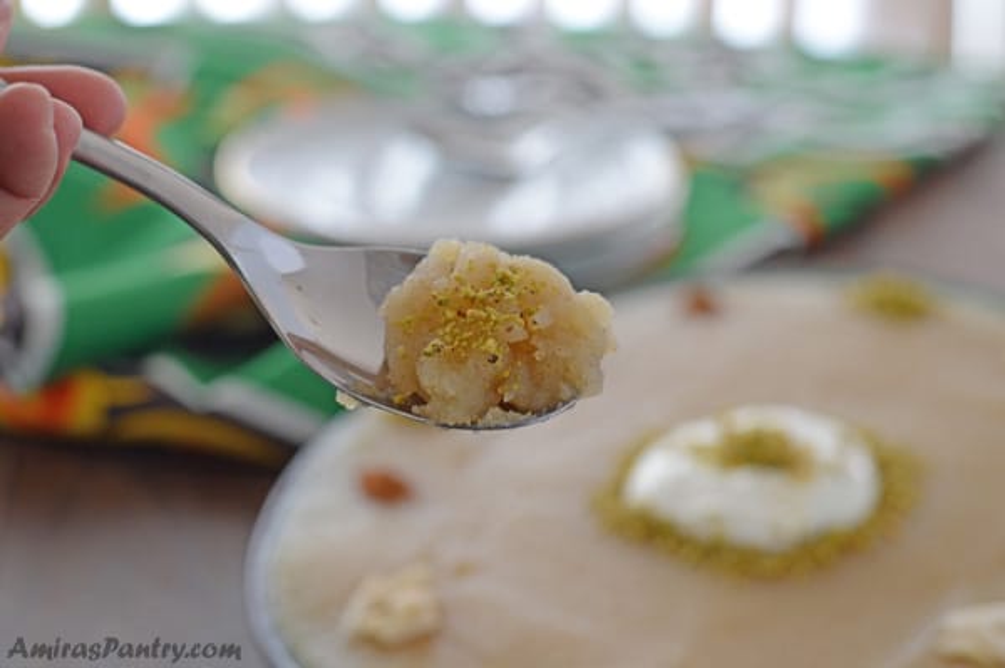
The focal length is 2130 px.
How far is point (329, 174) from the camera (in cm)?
68.8
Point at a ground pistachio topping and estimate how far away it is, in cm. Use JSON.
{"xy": [754, 474], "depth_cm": 49.5}
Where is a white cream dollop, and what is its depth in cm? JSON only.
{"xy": [756, 486], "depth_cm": 49.0}
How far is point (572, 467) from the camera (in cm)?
51.5
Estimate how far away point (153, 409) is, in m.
0.540
